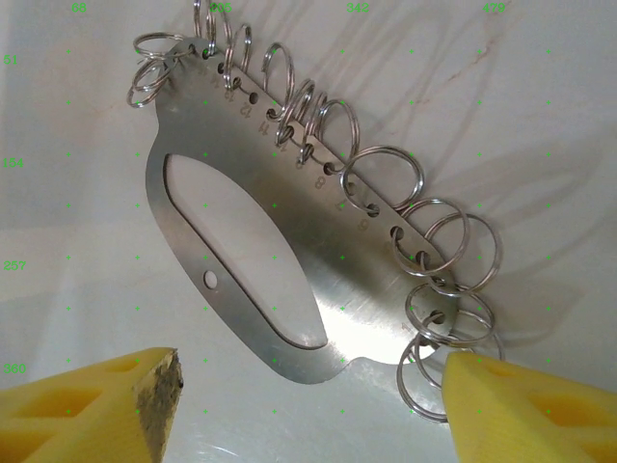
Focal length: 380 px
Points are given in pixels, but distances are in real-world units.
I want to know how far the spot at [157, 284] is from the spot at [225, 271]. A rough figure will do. It's about 4 centimetres.
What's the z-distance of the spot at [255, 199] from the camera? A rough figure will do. That's 14 centimetres.
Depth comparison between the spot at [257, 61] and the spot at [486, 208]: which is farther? The more distant is the spot at [257, 61].
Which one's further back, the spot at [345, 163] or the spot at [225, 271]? Probably the spot at [225, 271].
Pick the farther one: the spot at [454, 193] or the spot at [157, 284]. That's the spot at [157, 284].
